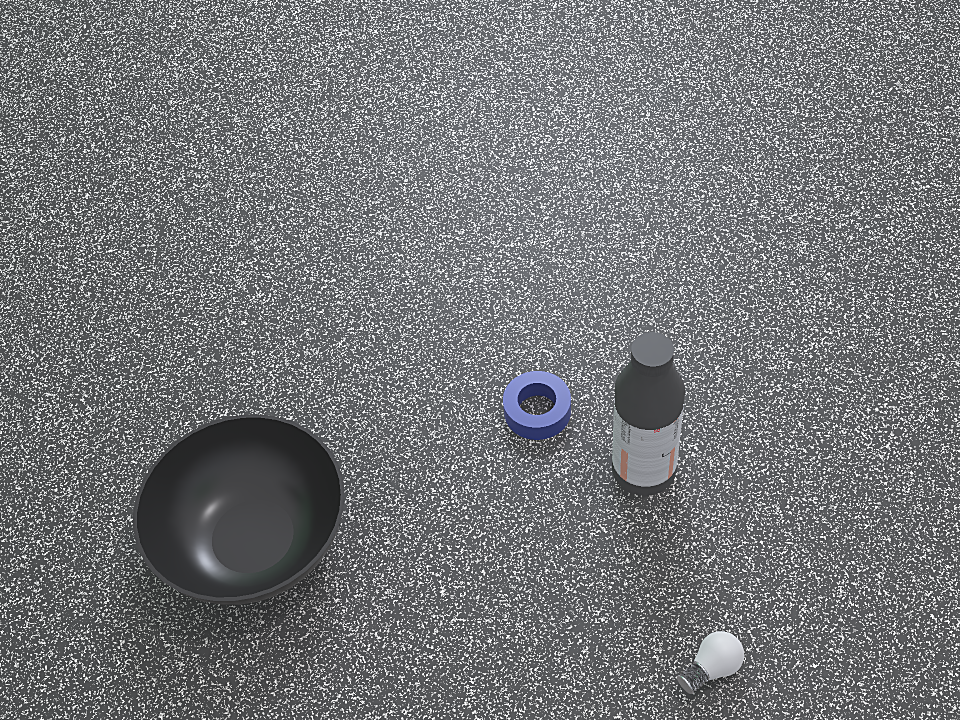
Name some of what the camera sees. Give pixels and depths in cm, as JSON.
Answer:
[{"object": "bottle", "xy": [647, 417], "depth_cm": 97.5}]

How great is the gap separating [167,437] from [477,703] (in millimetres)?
354

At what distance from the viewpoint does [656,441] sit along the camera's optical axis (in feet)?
3.287

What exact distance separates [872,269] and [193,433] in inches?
23.73

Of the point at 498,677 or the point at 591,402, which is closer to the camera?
the point at 498,677

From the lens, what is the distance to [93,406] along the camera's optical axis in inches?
45.38

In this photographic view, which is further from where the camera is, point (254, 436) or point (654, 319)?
point (654, 319)

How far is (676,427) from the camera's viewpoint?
1002 mm

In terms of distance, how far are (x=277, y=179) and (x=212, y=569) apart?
418mm

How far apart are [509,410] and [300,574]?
0.226m

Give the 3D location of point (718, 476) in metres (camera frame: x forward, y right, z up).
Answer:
(1.074, 0.191, -0.093)

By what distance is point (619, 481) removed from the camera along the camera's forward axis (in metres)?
1.071

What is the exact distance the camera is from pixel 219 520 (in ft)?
3.527

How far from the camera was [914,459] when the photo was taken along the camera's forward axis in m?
1.072

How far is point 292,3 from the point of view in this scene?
1444 mm

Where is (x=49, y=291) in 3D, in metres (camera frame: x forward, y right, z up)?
(1.231, -0.395, 0.063)

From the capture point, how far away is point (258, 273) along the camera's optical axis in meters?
1.227

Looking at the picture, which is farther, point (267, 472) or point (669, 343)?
point (267, 472)
